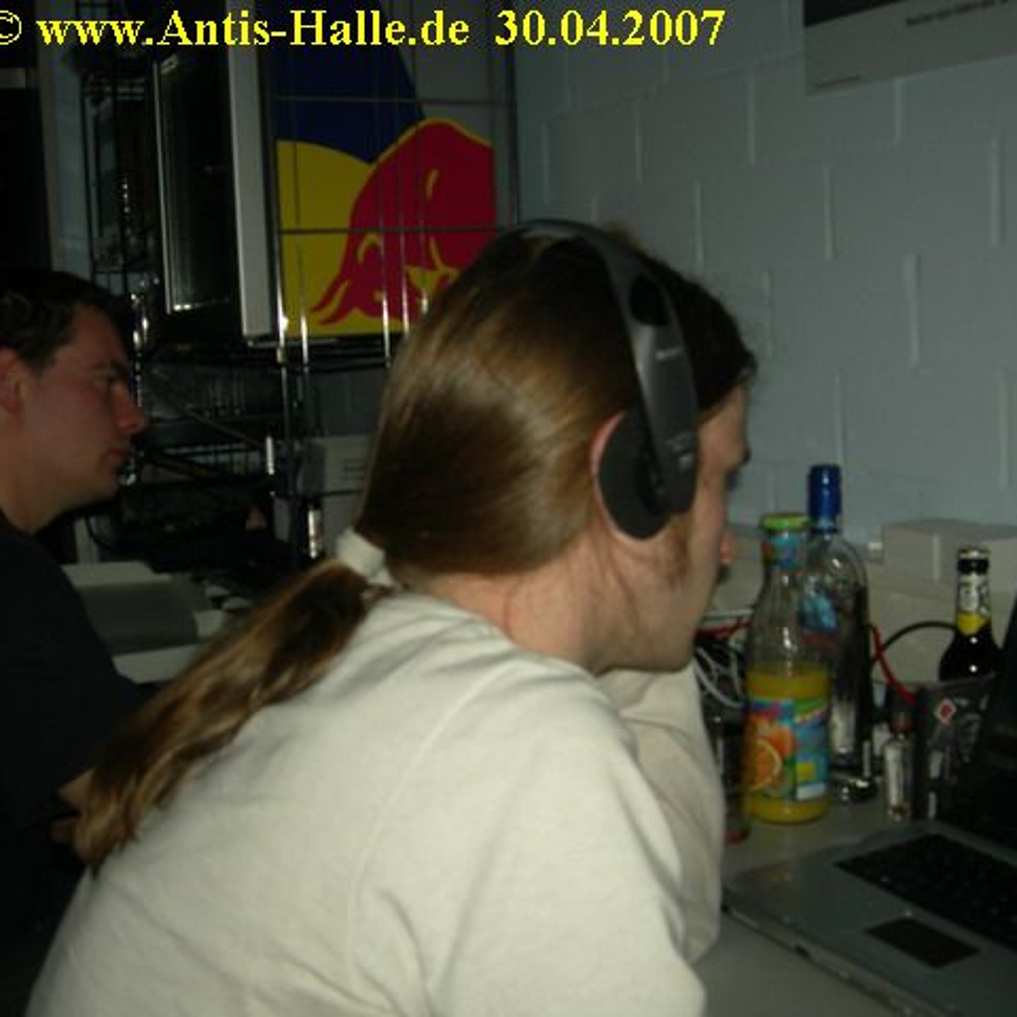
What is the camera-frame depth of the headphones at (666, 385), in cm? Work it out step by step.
Edges: (542, 218), (653, 537)
Real size across the line of sight ≈ 19.0 cm
Size in the image = √((653 - 542)² + (537 - 218)²) = 338 px
Focal length ≈ 1410 px
Depth = focal length × real size / size in the image = 1410 × 19.0 / 338 = 79.3 cm
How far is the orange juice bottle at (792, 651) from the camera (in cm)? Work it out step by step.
Edges: (786, 514), (786, 825)
Real size across the line of sight ≈ 29.3 cm
Size in the image = 825 - 514 = 311 px
Depth = focal length × real size / size in the image = 1410 × 29.3 / 311 = 132.8 cm
